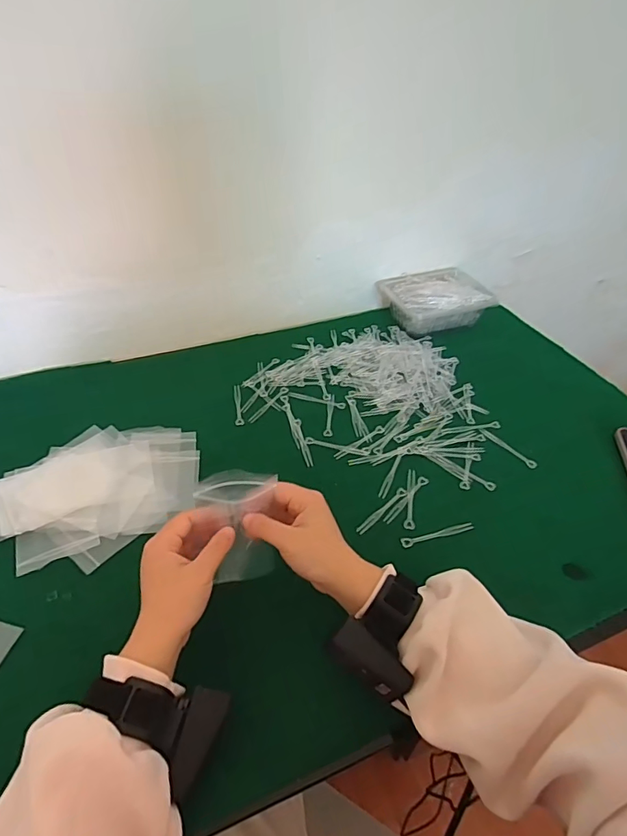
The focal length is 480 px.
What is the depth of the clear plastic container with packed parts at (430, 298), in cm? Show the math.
Opposite edges: (391, 314), (493, 293)
Physical size ≈ 18.5 cm
Apparent size = √((493 − 391)² + (314 − 293)²) = 104 px
Distance = focal length × physical size / apparent size = 480 × 18.5 / 104 = 85.4 cm
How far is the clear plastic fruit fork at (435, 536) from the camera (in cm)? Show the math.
Opposite edges: (400, 544), (473, 526)
Physical size ≈ 8.4 cm
Apparent size = √((473 − 400)² + (544 − 526)²) = 75 px
Distance = focal length × physical size / apparent size = 480 × 8.4 / 75 = 53.8 cm
